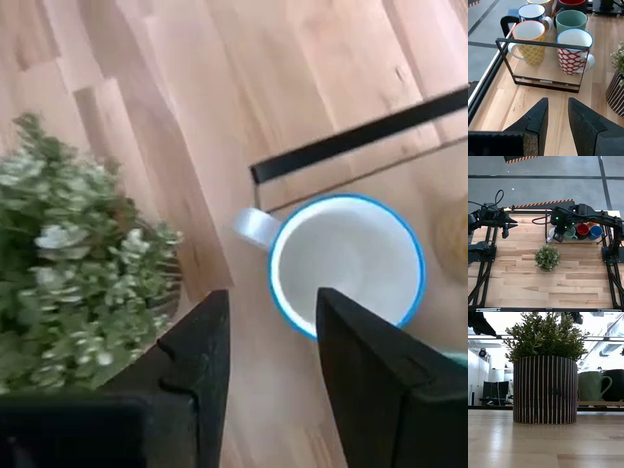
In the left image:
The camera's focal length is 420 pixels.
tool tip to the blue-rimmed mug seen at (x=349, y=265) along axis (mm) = 131
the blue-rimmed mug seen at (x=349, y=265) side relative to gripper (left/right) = right
